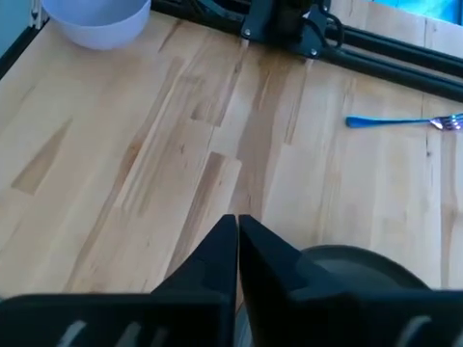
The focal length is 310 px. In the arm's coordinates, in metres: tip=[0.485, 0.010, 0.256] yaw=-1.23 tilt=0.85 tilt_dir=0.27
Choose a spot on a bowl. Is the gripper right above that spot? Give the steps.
Bowl: pixel (94, 33)
Spot straight below the gripper: (198, 303)
Gap right in the image ≈ -0.146 m
Gap up in the image ≈ 0.313 m
Image right, in the arm's axes = (cos(yaw), sin(yaw)) = (cos(-1.23), sin(-1.23)) = (0.334, -0.942)
Image up, in the arm's axes = (-sin(yaw), cos(yaw)) = (0.942, 0.334)
Move = gap right × image right + gap up × image up = -0.146 × (0.334, -0.942) + 0.313 × (0.942, 0.334) = (0.246, 0.242) m
Goal = tip + move = (0.485, 0.010) + (0.246, 0.242) = (0.731, 0.252) m
Distance to move = √(0.246² + 0.242²) = 0.345 m
Lined up (within 0.02 m)? 0.345 ≥ 0.02, so no
